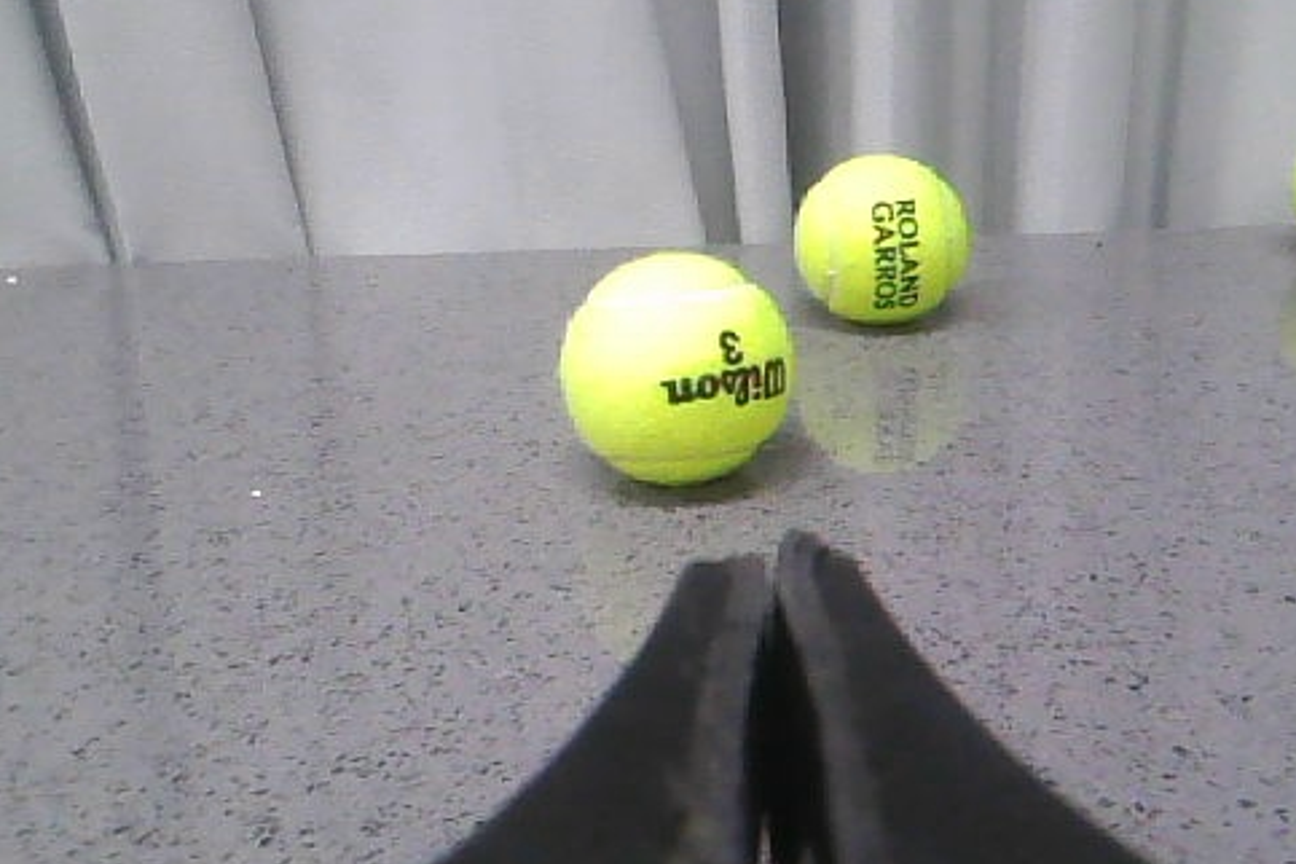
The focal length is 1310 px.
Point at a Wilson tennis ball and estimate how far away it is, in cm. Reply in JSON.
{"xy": [677, 355], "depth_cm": 35.6}
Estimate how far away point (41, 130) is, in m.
0.63
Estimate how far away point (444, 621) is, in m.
0.32
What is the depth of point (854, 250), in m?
0.50
